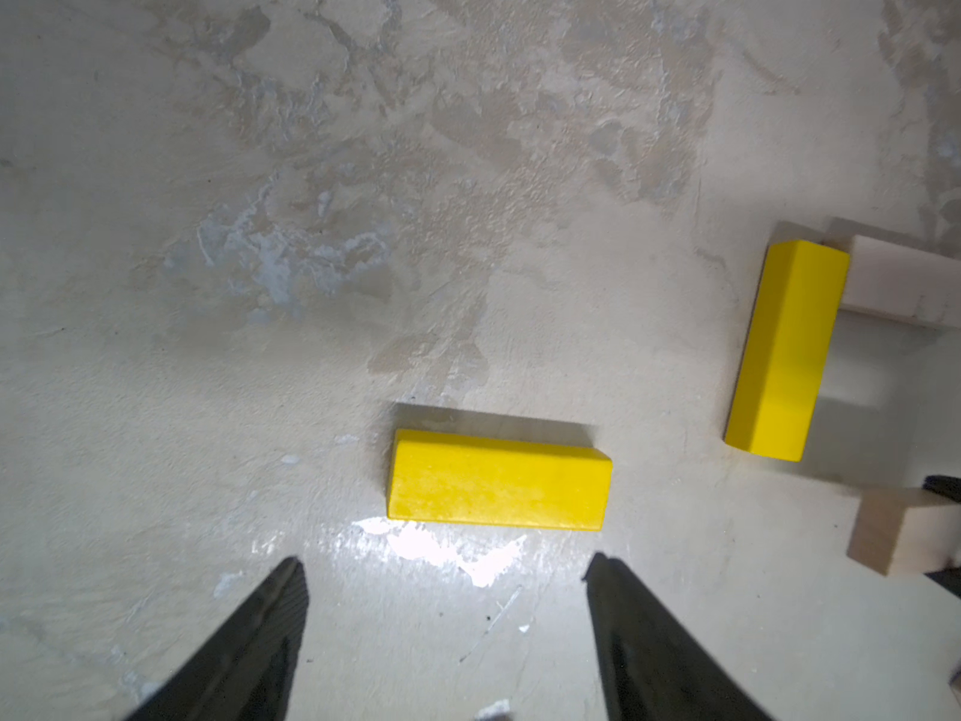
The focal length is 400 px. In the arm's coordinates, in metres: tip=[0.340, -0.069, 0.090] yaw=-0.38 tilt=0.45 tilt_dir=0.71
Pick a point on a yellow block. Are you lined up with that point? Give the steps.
Yellow block: pixel (498, 481)
Going straight down, the gripper lands at: (426, 480)
Gap right in the image ≈ 0.029 m
Gap up in the image ≈ -0.002 m
Image right, in the arm's axes = (cos(yaw), sin(yaw)) = (cos(-0.38), sin(-0.38)) = (0.929, -0.371)
Image up, in the arm's axes = (-sin(yaw), cos(yaw)) = (0.371, 0.929)
Move = gap right × image right + gap up × image up = 0.029 × (0.929, -0.371) + (-0.002) × (0.371, 0.929) = (0.026, -0.013) m
Goal = tip + move = (0.340, -0.069) + (0.026, -0.013) = (0.366, -0.082) m
Length of the move = √(0.026² + (-0.013)²) = 0.029 m
Lined up (within 0.02 m)? 0.029 ≥ 0.02, so no
